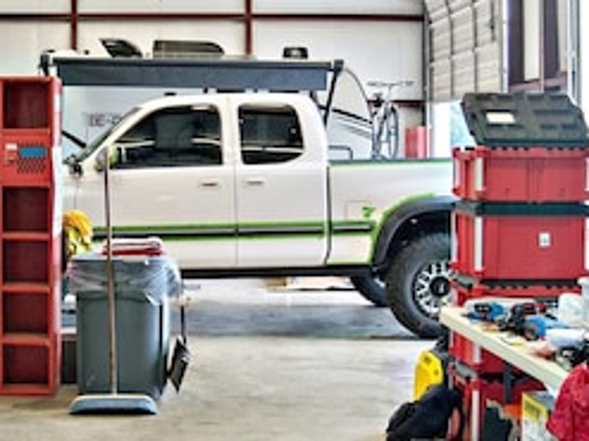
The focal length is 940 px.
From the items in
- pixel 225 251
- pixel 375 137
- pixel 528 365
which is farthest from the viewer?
pixel 375 137

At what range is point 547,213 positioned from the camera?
5150 mm

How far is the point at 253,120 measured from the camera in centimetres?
805

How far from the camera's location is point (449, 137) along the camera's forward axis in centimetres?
1581

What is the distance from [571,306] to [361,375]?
3.10 meters

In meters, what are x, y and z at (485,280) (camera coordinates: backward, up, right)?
(-5.17, -0.29, 0.95)

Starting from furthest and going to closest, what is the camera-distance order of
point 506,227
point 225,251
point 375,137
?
point 375,137 → point 225,251 → point 506,227

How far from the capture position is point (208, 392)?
6334 mm

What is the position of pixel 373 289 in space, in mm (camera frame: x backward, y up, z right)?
(-9123, -624, 693)

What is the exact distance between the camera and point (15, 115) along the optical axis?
6.11 m

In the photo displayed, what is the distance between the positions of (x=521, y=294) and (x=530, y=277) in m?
0.10

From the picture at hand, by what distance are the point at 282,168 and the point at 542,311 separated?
3814 mm

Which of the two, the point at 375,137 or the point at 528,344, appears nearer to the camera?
the point at 528,344

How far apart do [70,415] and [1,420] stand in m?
0.41

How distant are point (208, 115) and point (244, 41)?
26.7 feet

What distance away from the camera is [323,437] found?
5416mm

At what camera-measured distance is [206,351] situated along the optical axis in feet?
25.0

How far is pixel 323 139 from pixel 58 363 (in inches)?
122

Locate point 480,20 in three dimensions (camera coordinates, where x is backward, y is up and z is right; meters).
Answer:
(-13.18, 2.73, 2.47)

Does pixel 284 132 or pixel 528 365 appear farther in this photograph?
pixel 284 132

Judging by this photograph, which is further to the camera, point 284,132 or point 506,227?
point 284,132

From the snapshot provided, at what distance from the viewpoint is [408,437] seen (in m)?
4.97

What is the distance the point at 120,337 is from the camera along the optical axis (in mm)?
5788
